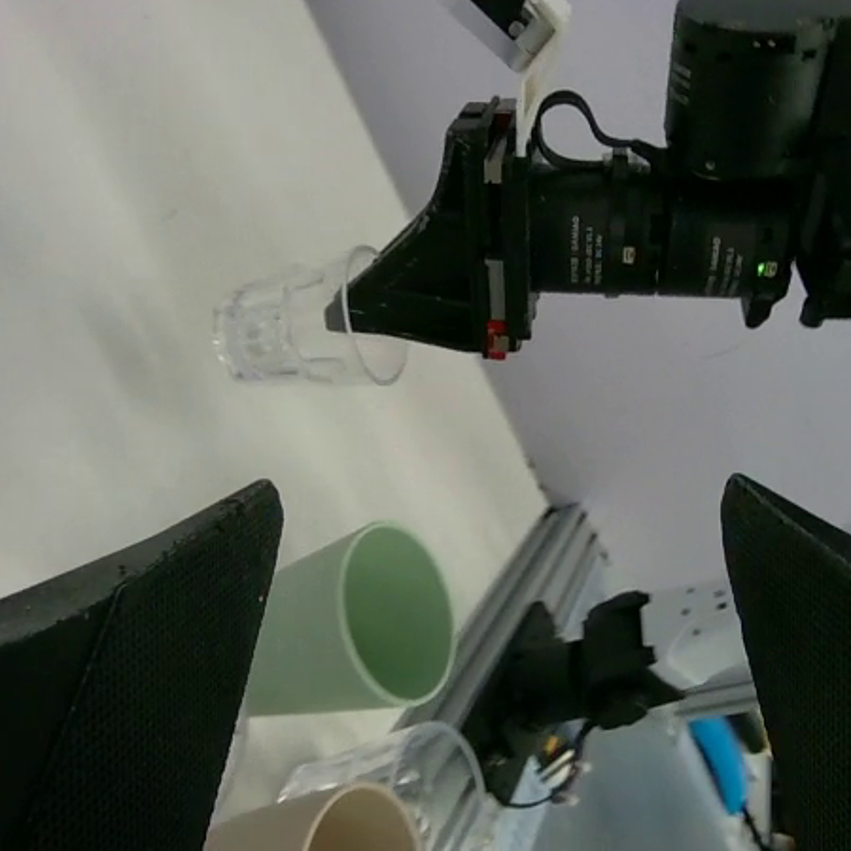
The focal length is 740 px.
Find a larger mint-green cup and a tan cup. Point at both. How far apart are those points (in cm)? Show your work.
Larger mint-green cup: pixel (360, 615), depth ≈ 40.4 cm
Tan cup: pixel (350, 817), depth ≈ 33.6 cm
Difference across the image ≈ 7.4 cm
Depth difference = 40.4 − 33.6 = 6.8 cm
Total distance = √(difference across the image² + depth difference²) = √(7.4² + 6.8²) = 10.0 cm
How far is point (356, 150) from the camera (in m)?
0.755
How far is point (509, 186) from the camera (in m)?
0.285
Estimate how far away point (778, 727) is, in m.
0.115
